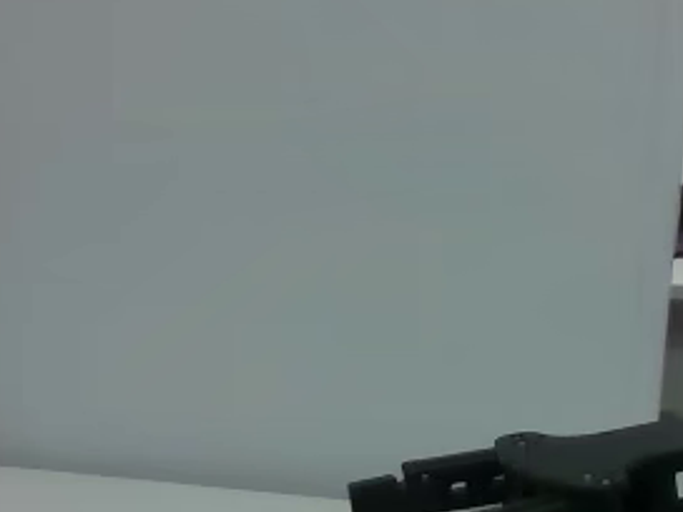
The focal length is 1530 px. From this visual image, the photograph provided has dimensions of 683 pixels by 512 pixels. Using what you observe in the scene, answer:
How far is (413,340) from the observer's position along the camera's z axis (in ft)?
2.828

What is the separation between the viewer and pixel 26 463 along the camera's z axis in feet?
3.016

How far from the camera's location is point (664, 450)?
0.536 meters

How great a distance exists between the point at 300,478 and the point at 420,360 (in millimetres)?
102

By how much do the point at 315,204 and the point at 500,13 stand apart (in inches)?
5.63

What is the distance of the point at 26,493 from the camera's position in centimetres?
86.2

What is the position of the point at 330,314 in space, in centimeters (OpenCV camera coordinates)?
(-0.6, 3.3, 86.8)

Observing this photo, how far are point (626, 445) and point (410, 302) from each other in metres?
0.318

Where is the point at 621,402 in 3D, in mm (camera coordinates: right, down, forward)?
(154, 81, 848)

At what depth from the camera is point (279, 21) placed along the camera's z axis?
843mm

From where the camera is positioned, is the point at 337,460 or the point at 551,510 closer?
the point at 551,510

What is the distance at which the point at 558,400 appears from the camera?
85.4 centimetres

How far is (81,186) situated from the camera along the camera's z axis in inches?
34.73

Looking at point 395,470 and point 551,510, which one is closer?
point 551,510

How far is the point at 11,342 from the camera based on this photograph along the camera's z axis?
2.979 feet

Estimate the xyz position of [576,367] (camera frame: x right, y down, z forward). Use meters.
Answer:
(0.129, 0.062, 0.849)

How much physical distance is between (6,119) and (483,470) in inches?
16.70

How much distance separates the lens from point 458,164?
2.755ft

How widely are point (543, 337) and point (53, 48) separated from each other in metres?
0.319

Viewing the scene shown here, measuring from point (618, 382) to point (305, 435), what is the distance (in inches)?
7.09

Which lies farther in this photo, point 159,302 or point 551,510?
point 159,302
